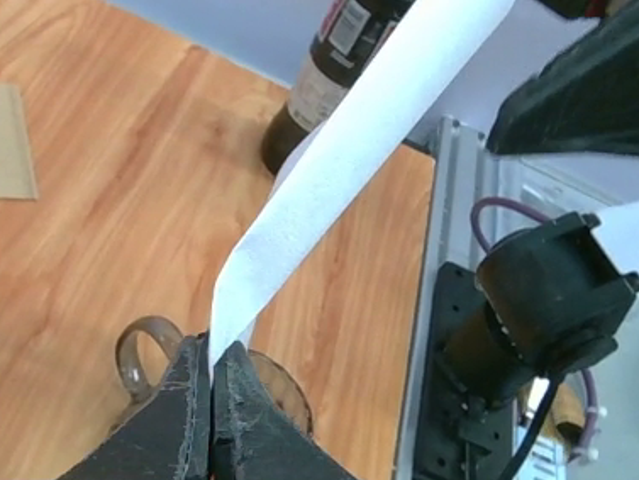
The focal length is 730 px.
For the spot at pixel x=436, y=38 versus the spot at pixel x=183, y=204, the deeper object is the spot at pixel x=183, y=204.
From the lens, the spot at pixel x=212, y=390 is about 113 mm away.
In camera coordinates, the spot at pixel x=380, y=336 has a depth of 562 mm.
